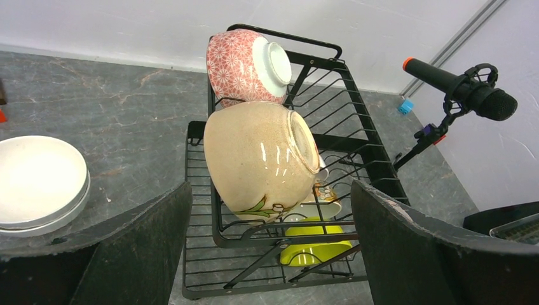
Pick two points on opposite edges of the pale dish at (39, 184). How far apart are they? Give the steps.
True size: about 12.2 cm
Edge pixels: (45, 136), (45, 233)
Size in pixels = 233 - 136 = 97 px
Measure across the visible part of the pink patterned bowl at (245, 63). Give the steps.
True size: about 9.5 cm
Edge pixels: (206, 61), (291, 69)
Size in pixels = sqrt((291 - 206)^2 + (69 - 61)^2) = 85 px
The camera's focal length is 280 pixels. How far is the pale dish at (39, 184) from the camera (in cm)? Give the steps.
Distance from the camera = focal length * true size / size in pixels = 280 * 12.2 / 97 = 35.2 cm
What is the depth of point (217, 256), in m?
0.433
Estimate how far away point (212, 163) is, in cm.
21.2
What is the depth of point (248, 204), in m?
0.213
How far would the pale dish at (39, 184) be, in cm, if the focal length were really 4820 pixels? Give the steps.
Distance from the camera = focal length * true size / size in pixels = 4820 * 12.2 / 97 = 606.2 cm
